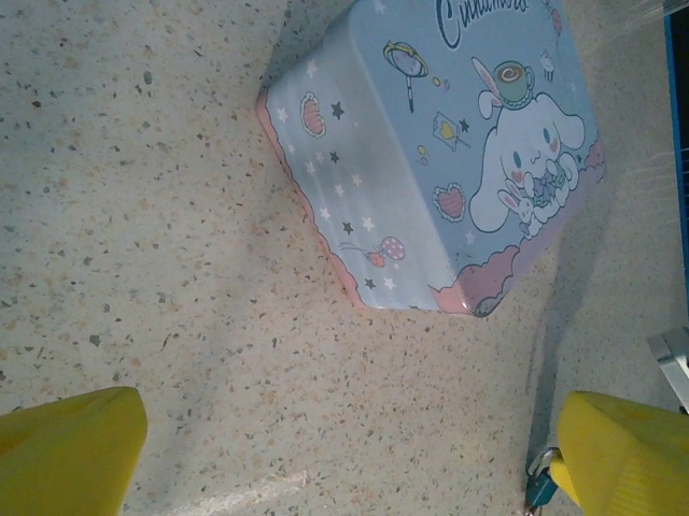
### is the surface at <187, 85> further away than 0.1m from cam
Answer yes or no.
yes

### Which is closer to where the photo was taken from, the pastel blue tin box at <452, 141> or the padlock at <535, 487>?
Between the pastel blue tin box at <452, 141> and the padlock at <535, 487>, the one more in the foreground is the pastel blue tin box.

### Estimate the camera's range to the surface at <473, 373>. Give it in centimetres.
The surface at <473, 373> is at a depth of 28.0cm.

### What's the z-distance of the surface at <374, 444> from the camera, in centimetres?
Relative to the camera, the surface at <374, 444> sits at a depth of 22.4cm.

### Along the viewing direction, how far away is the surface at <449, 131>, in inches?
The distance from the camera to the surface at <449, 131> is 6.5in.

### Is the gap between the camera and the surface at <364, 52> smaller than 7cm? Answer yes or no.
no

